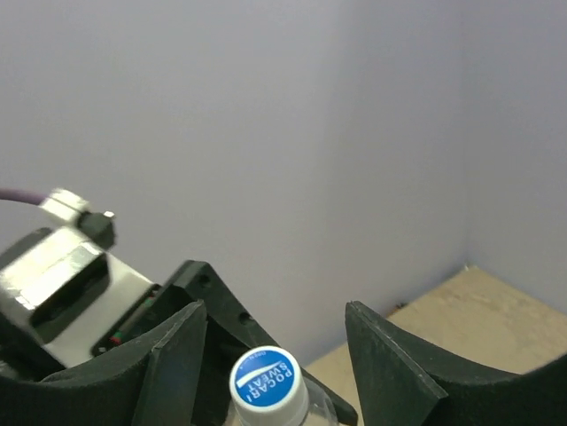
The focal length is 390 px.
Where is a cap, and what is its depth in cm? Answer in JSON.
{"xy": [267, 385], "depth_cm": 15.3}
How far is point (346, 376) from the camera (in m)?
0.766
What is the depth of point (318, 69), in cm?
63.0
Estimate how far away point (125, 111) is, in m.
0.536
